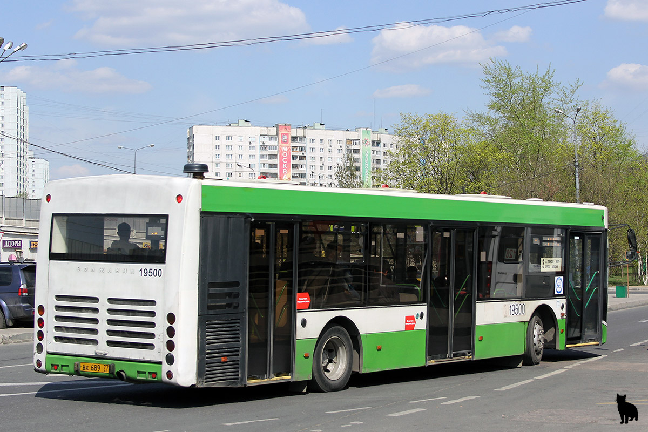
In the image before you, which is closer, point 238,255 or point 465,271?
point 238,255

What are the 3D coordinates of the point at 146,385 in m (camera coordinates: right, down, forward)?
(-2.59, 2.47, 10.97)

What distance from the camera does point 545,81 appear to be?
2304 inches

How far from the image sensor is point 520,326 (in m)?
14.0

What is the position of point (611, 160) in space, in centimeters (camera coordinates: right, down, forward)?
(2199, -428, 5759)

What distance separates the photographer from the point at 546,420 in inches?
336

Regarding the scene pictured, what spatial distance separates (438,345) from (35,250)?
168 feet

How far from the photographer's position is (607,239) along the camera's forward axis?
16.1 metres

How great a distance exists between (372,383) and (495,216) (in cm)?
387

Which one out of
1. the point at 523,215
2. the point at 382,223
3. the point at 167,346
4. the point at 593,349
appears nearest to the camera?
the point at 167,346

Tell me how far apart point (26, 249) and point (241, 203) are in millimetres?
50986

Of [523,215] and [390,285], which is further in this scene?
[523,215]

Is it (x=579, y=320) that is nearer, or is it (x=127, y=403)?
(x=127, y=403)

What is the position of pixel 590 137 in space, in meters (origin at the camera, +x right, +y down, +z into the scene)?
(20.80, -6.09, 58.66)

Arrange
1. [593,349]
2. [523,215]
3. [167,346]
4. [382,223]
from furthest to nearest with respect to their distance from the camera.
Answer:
[593,349] > [523,215] > [382,223] > [167,346]

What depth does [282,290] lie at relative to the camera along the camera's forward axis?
988cm

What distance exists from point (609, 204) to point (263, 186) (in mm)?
42503

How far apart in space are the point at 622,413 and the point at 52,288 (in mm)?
6991

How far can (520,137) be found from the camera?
5766 cm

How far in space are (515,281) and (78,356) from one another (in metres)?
8.01

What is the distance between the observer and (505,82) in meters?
59.4

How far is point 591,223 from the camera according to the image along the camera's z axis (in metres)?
15.5

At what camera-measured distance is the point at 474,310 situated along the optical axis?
12898 mm
